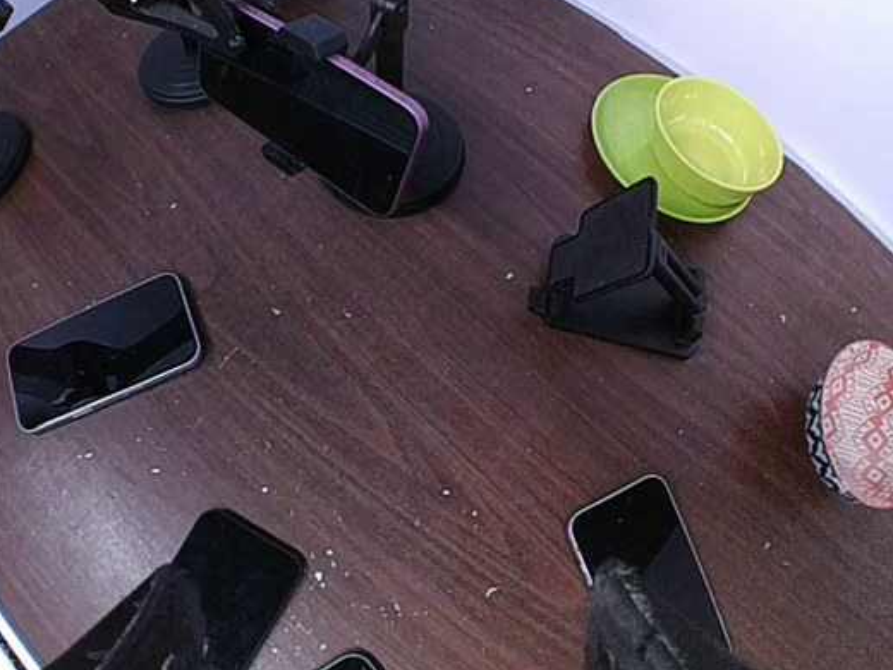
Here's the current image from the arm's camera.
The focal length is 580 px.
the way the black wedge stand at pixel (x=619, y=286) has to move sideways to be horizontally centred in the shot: left.
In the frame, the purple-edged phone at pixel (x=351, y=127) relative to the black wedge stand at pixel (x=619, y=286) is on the left.
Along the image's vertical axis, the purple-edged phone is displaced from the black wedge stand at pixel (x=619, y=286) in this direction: up.
